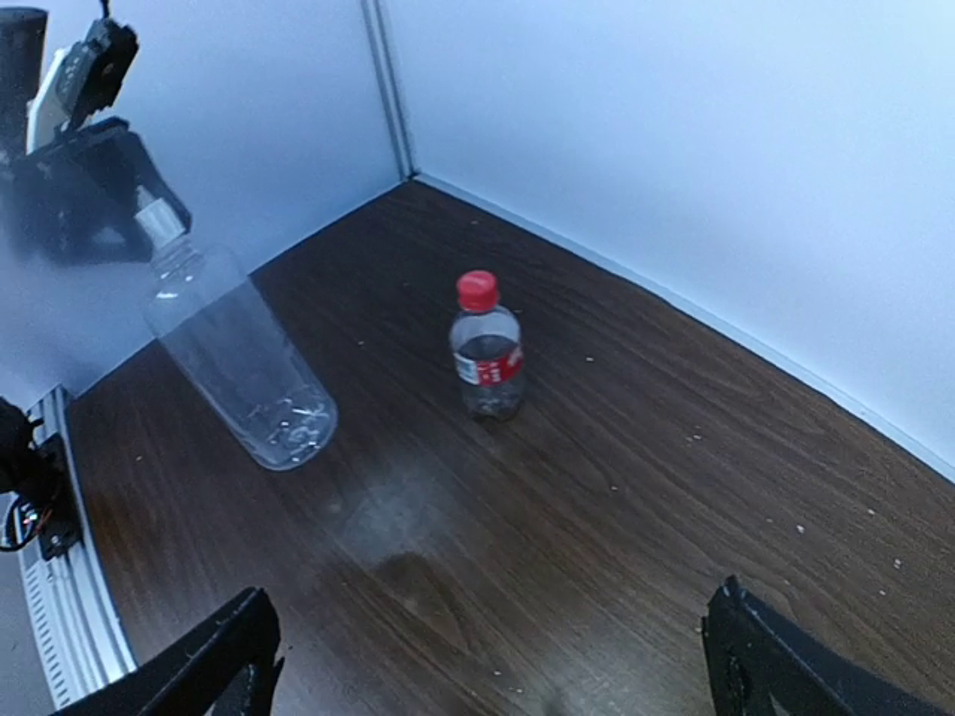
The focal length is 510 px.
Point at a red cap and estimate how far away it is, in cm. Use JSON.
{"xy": [479, 297], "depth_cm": 39.2}
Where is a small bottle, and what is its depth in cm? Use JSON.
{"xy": [485, 331], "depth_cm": 41.7}
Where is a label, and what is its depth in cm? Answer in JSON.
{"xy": [475, 372], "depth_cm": 43.5}
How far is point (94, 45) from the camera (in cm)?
16.6
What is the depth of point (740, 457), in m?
0.44
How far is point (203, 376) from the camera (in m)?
0.27
